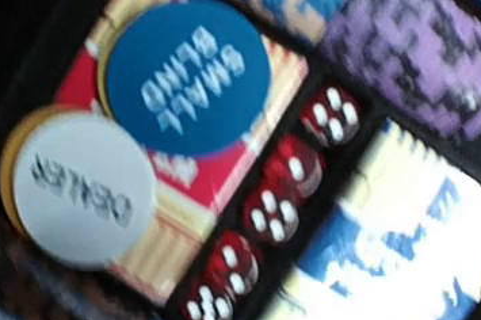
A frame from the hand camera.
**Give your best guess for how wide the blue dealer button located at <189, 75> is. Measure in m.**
0.048 metres

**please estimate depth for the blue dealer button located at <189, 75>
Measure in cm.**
13.0 centimetres

